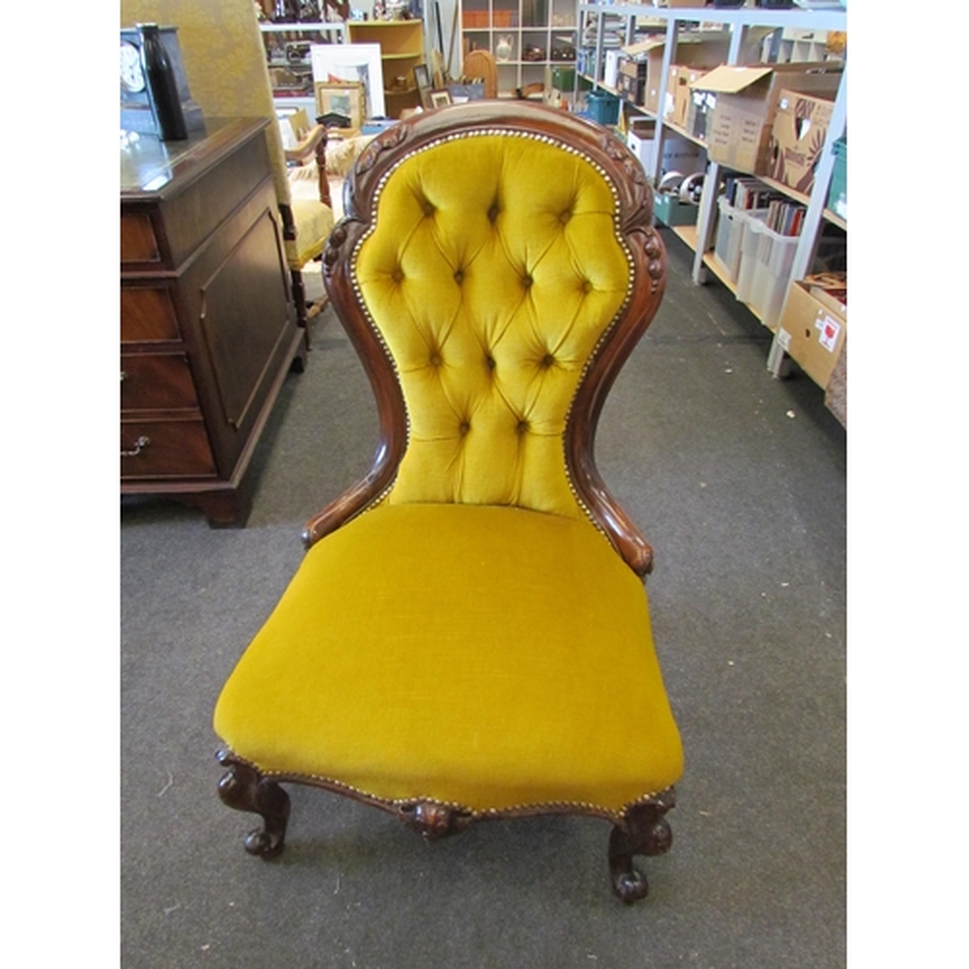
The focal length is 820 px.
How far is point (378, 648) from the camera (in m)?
0.982
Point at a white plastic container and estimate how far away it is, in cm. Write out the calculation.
Location: (749, 260)
Endpoints: (743, 301), (754, 219)
Span in pixels = √((754 - 743)² + (301 - 219)²) = 83 px
Actual span ≈ 24.8 cm
Distance = focal length · actual span / span in pixels = 820 · 24.8 / 83 = 245.0 cm
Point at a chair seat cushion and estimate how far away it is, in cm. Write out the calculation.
Location: (460, 667)
Endpoints: (243, 656), (657, 675)
Span in pixels = √((657 - 243)² + (675 - 656)²) = 414 px
Actual span ≈ 49.2 cm
Distance = focal length · actual span / span in pixels = 820 · 49.2 / 414 = 97.4 cm
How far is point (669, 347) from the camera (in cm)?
254.1
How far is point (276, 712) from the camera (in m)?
0.952
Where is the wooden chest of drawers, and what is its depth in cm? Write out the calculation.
Location: (202, 316)
Endpoints: (210, 119), (210, 522)
Span in pixels = 522 - 119 = 403 px
Actual span ≈ 81.4 cm
Distance = focal length · actual span / span in pixels = 820 · 81.4 / 403 = 165.6 cm
